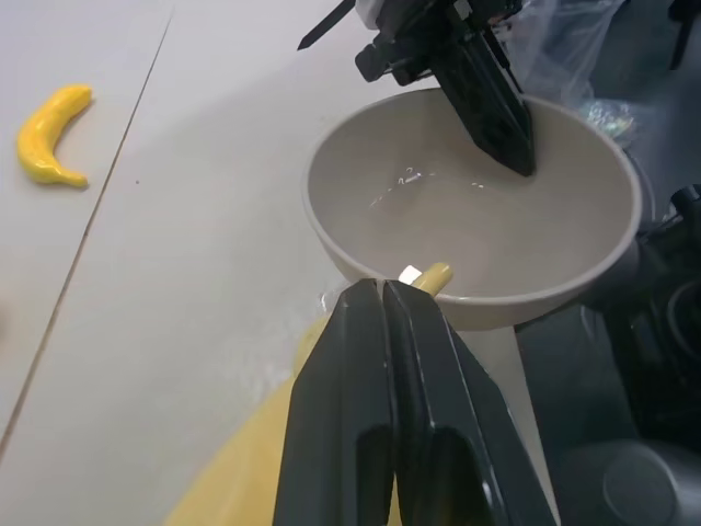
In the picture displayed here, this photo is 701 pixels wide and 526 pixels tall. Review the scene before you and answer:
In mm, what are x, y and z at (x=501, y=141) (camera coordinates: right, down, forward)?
(73, -59, 207)

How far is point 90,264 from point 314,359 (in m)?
0.29

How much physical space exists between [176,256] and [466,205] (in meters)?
0.20

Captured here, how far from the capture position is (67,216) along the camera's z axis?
0.33 metres

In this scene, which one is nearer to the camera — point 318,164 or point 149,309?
point 318,164

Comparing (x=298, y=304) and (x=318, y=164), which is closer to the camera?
(x=318, y=164)

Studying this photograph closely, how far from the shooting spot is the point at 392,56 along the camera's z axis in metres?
0.21

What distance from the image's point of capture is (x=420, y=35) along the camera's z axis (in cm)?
19.9

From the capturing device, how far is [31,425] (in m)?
0.23

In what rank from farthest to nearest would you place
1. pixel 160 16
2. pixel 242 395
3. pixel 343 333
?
pixel 160 16 > pixel 242 395 > pixel 343 333

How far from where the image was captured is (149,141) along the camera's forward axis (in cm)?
38.3

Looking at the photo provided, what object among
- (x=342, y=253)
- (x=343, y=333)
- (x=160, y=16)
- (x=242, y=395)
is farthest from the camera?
(x=160, y=16)

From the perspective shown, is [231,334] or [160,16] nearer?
[231,334]

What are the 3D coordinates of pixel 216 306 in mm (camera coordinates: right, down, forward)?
(-87, 27, 279)

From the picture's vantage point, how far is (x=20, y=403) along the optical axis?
23.7 cm

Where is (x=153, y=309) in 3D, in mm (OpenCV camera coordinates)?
(-126, 29, 276)

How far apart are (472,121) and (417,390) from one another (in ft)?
0.59

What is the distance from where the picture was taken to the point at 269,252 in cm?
30.2

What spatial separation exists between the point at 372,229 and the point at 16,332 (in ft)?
0.77

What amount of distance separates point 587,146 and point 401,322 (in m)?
0.17

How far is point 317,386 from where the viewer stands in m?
0.06

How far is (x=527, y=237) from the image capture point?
0.21 m

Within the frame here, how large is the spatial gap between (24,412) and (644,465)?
1.495ft
